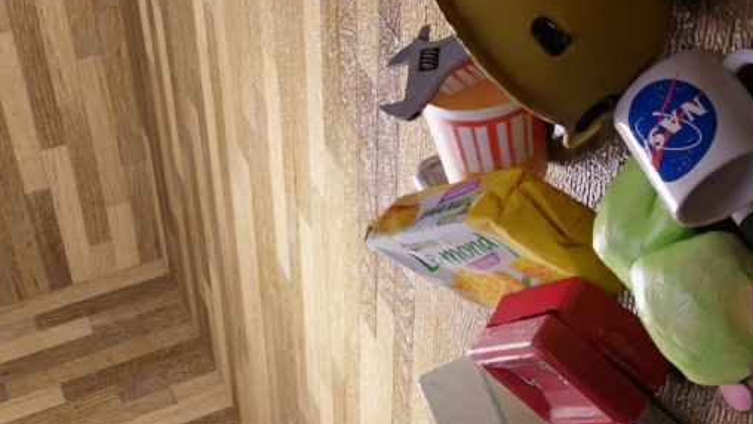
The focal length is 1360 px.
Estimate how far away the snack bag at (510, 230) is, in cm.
123.7
